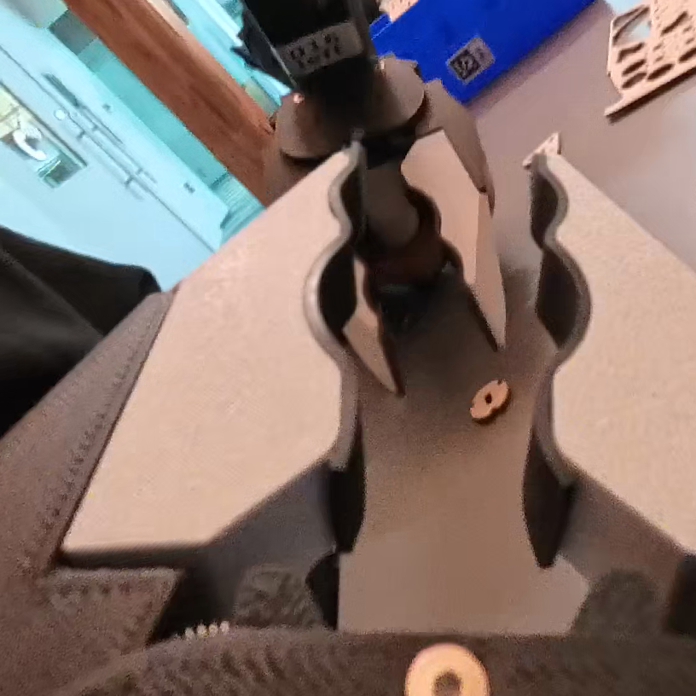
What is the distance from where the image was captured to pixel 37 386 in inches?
15.50

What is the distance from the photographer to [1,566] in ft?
0.235

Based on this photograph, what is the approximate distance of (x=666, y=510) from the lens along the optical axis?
0.219 ft

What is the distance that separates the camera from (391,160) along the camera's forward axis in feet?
1.011

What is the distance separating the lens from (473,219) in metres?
0.262

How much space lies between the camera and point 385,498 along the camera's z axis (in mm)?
278

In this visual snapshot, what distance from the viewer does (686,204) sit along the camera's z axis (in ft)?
0.826
